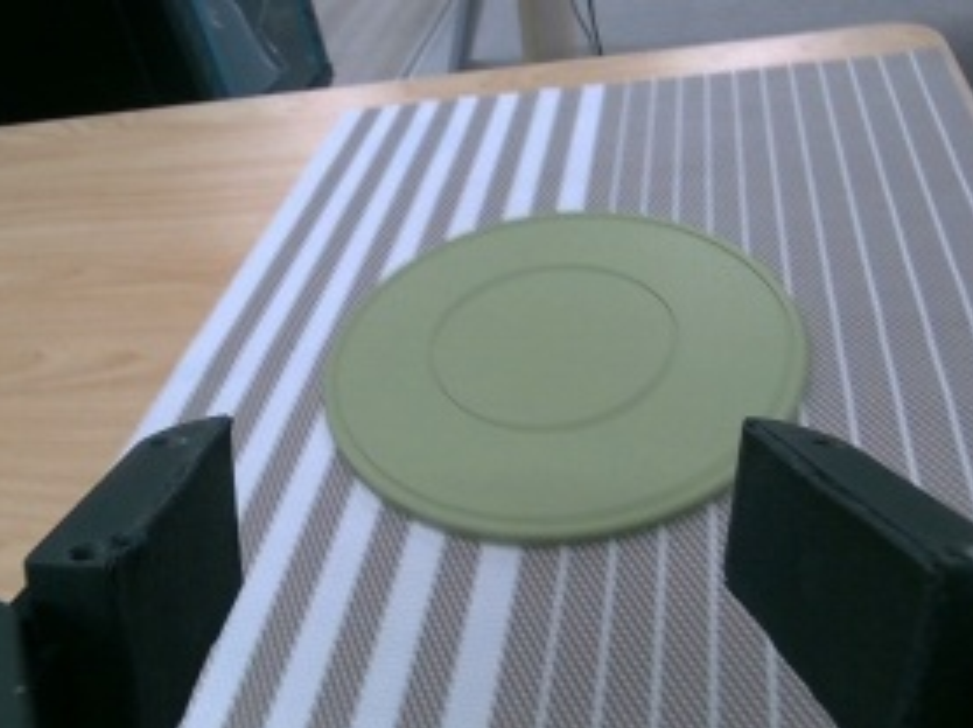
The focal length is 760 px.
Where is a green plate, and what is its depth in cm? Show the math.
Position in the image: (568, 372)
Endpoints: (328, 395), (806, 359)
Apparent span = √((806 − 328)² + (395 − 359)²) = 479 px
Real span ≈ 15.5 cm
Depth = focal length × real span ÷ apparent span = 760 × 15.5 ÷ 479 = 24.6 cm
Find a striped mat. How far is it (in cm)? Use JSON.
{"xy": [593, 698], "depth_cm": 18.0}
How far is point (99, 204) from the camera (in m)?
0.428
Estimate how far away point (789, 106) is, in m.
0.344
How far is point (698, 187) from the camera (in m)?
0.315
